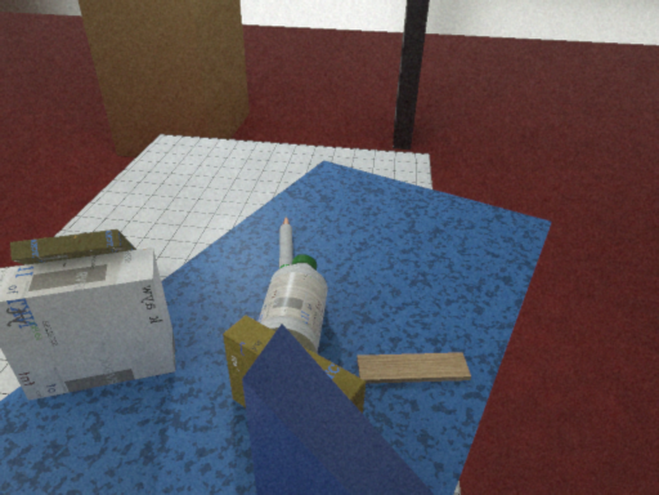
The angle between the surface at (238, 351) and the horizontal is 89°.
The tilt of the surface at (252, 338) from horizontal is 0°.
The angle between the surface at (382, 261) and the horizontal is 0°.
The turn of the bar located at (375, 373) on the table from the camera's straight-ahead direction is 86°.
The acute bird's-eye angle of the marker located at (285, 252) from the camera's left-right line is 86°.
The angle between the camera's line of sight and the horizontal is 36°.
